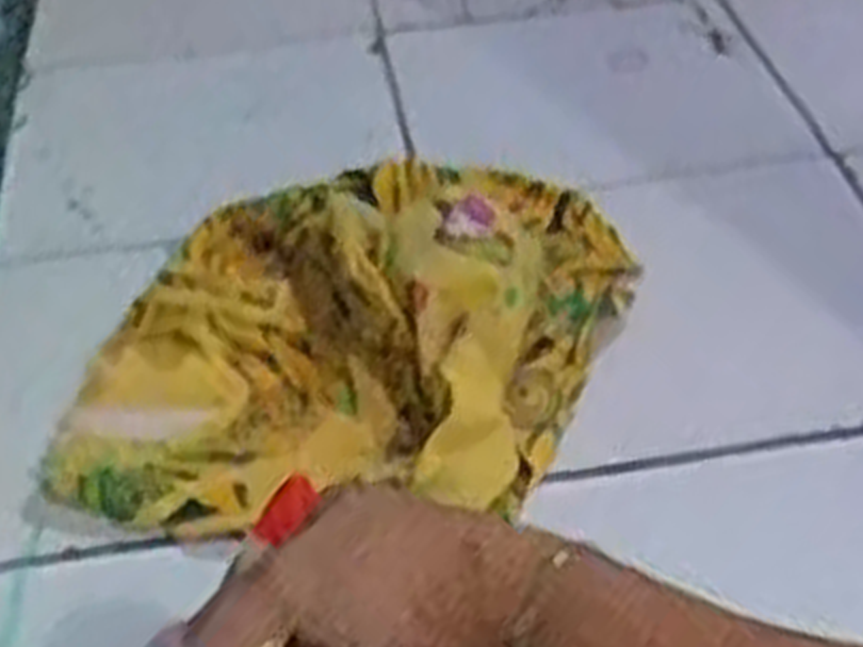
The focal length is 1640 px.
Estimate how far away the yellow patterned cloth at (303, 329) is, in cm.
100.2
